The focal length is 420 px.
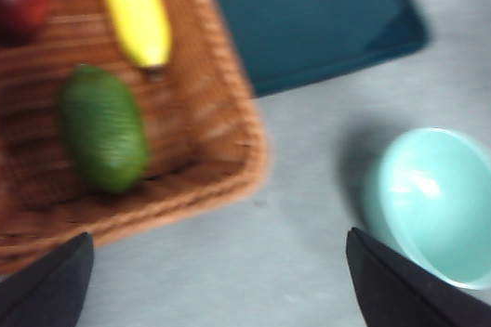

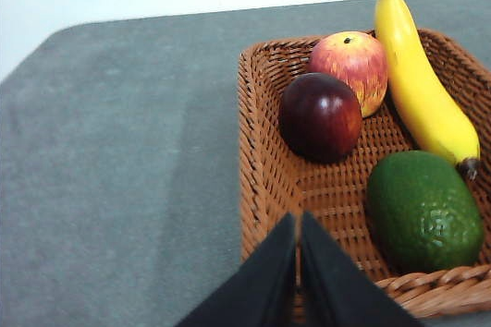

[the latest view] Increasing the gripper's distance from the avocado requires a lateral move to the left.
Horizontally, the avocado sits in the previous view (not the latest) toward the left.
